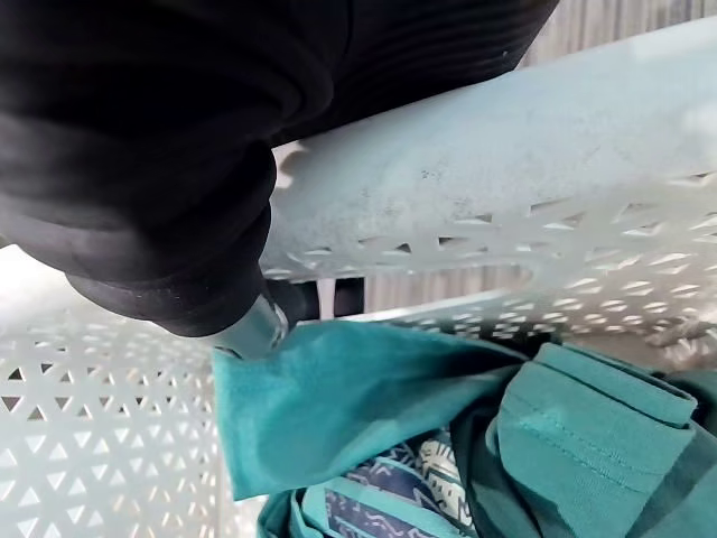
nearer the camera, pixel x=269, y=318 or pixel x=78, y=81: pixel x=78, y=81
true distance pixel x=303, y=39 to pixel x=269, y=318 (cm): 6.7
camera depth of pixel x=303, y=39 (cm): 4.6
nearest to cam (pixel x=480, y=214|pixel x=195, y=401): pixel x=480, y=214
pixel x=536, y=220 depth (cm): 7.3
